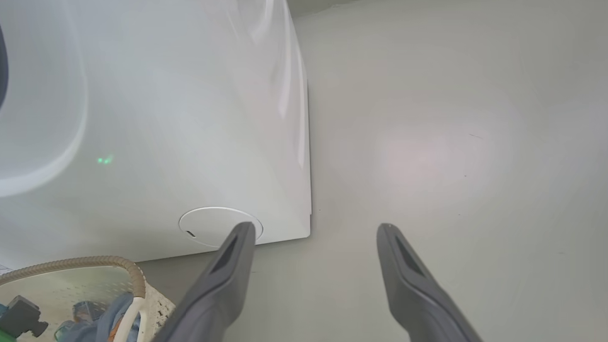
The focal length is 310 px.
<question>Which is at less depth: the spot at pixel column 205, row 68 or the spot at pixel column 294, row 157?
[a] the spot at pixel column 205, row 68
[b] the spot at pixel column 294, row 157</question>
<answer>a</answer>
<question>What depth would a depth sensor at the camera report for the spot at pixel column 462, row 79?
[a] 163.7 centimeters
[b] 99.8 centimeters
[c] 60.9 centimeters</question>
<answer>c</answer>
<question>Find the depth of the spot at pixel column 435, row 137.
[a] 35.9 centimeters
[b] 52.8 centimeters</question>
<answer>b</answer>
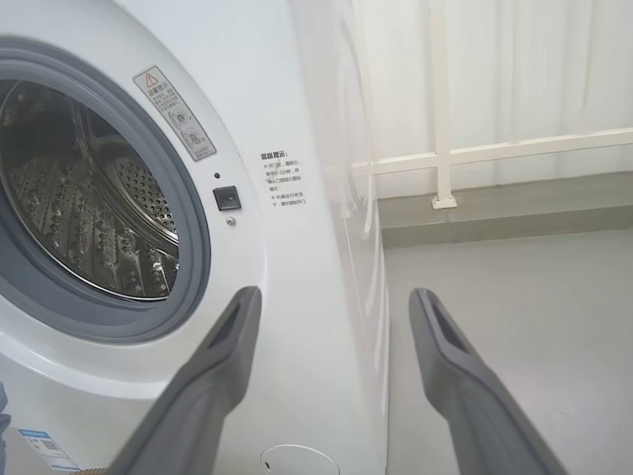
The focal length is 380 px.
<question>Which is at less depth: the spot at pixel column 236, row 311 or the spot at pixel column 559, row 235?
[a] the spot at pixel column 559, row 235
[b] the spot at pixel column 236, row 311</question>
<answer>b</answer>
<question>What depth would a depth sensor at the camera report for the spot at pixel column 396, row 93?
[a] 223.0 centimeters
[b] 117.1 centimeters</question>
<answer>b</answer>
<question>Find the depth of the spot at pixel column 67, row 47.
[a] 22.7 centimeters
[b] 15.9 centimeters
[c] 32.5 centimeters</question>
<answer>c</answer>
